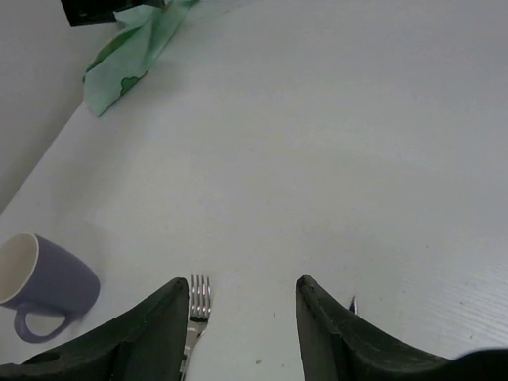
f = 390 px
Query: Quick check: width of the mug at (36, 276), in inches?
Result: Approx. 3.2 in.
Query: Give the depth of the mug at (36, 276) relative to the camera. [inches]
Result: Approx. 15.3 in.
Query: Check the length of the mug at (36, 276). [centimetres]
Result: Approx. 11.4 cm.
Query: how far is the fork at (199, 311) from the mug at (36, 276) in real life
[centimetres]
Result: Approx. 16.9 cm.
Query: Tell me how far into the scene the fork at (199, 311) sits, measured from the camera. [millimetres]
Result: Approx. 409 mm.
